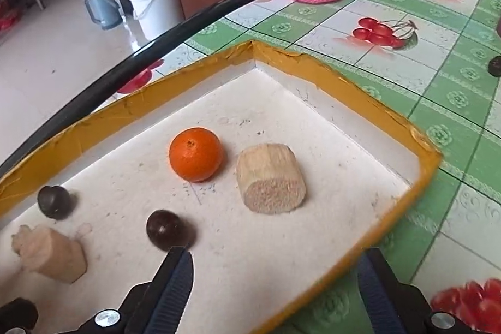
Pretend the robot grabs the dark fruit @ <54, 199> and brings it to the orange @ <196, 150>. Does the gripper carry it left or right in the frame? Right.
From this view, does the orange @ <196, 150> appear wider than 61 mm? Nope.
